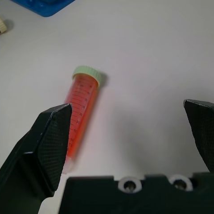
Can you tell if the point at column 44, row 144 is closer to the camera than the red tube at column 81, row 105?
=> Yes.
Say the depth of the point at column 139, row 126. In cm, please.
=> 17.2
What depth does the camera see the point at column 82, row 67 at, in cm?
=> 20.0
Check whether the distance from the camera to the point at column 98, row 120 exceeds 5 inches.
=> Yes.
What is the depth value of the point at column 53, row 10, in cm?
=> 31.2
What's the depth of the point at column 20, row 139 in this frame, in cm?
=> 6.8
